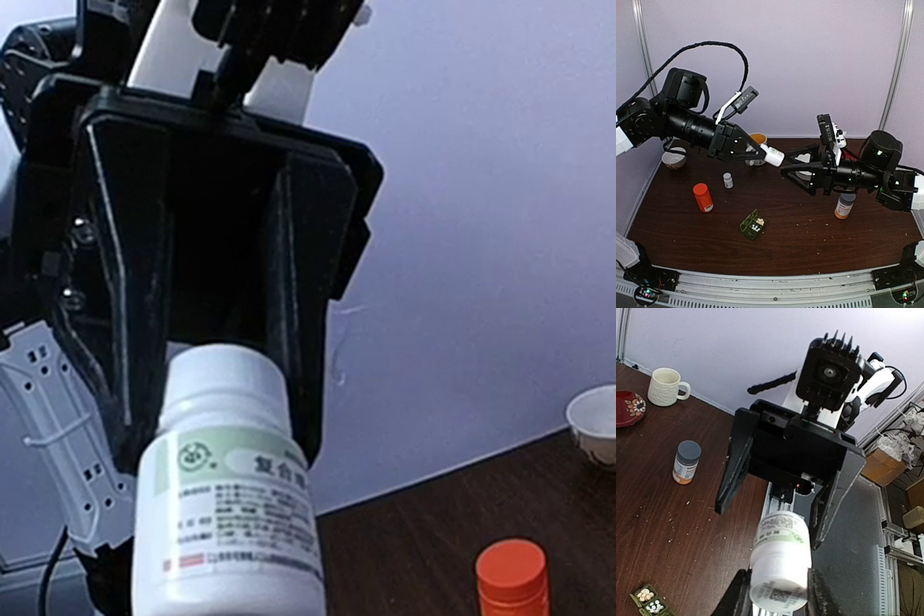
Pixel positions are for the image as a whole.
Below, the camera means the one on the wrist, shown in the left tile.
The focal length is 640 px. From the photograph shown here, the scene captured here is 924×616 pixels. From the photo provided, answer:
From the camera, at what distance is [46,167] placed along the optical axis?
16.6cm

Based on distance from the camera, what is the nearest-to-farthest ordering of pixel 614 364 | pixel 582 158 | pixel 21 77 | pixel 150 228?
1. pixel 150 228
2. pixel 21 77
3. pixel 582 158
4. pixel 614 364

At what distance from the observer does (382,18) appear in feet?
2.19

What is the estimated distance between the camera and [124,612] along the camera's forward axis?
49.7 centimetres

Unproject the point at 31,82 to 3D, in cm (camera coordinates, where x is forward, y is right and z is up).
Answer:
(26.6, -12.6, 10.6)

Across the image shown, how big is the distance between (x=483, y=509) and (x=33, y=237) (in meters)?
0.60

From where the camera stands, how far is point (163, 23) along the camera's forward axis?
158mm

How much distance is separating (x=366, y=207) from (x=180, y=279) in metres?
0.06

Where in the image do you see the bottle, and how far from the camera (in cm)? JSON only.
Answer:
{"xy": [226, 499], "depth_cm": 9.2}

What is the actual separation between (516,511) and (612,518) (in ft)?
0.35

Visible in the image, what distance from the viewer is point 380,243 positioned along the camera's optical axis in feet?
2.40

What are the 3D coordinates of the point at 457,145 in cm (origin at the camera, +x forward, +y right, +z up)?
(71.8, 17.4, 18.9)

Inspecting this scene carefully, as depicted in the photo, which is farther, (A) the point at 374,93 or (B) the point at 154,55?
(A) the point at 374,93

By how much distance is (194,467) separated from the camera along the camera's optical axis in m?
0.10

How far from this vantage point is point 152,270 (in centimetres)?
12.7

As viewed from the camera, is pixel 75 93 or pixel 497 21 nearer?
pixel 75 93

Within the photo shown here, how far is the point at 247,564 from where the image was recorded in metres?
0.08

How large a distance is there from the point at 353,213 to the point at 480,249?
610 mm
